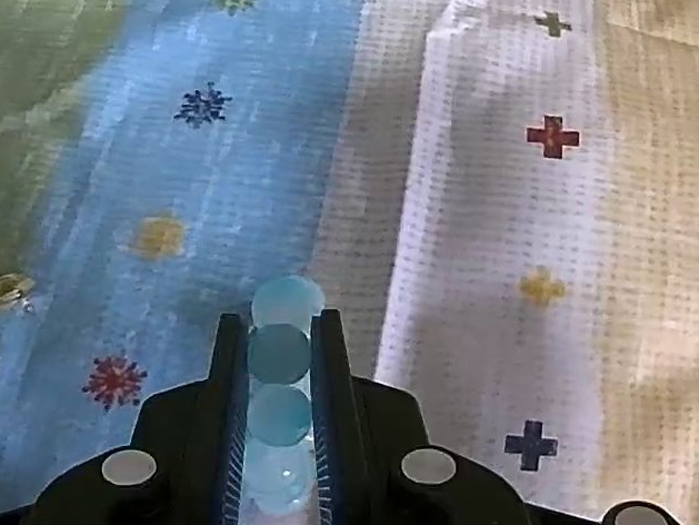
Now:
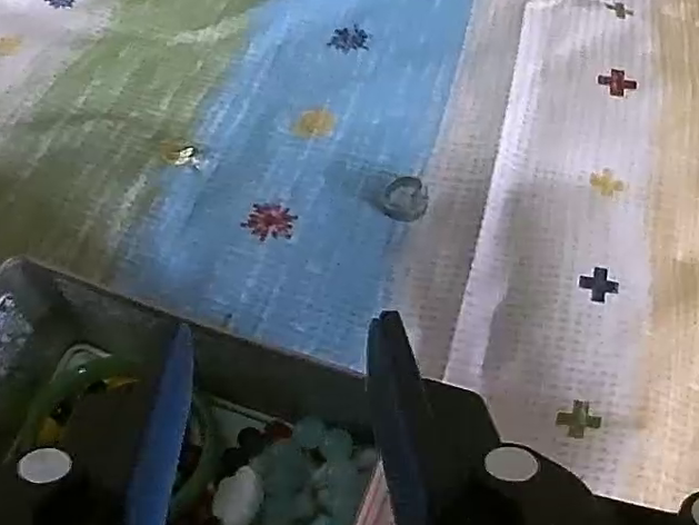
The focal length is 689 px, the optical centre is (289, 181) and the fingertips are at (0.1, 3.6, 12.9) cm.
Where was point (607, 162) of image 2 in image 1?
[541, 257]
